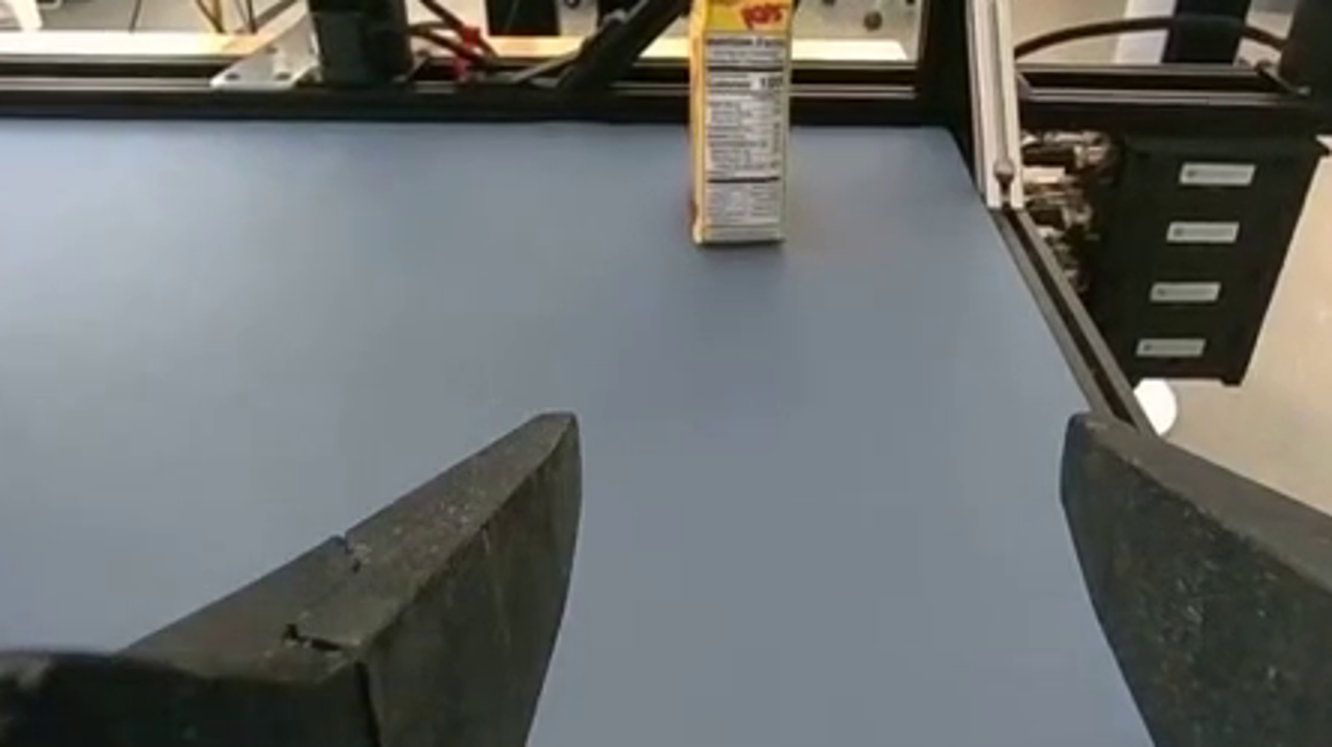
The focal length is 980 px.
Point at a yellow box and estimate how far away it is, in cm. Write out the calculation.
Pixel: (739, 10)
Edges: (691, 96), (787, 96)
Size in the image = 787 - 691 = 96 px
Actual size ≈ 4.1 cm
Depth = focal length × actual size / size in the image = 980 × 4.1 / 96 = 41.9 cm
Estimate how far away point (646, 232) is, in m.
0.47
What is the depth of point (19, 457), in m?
0.32
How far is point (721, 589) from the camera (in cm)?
28.3
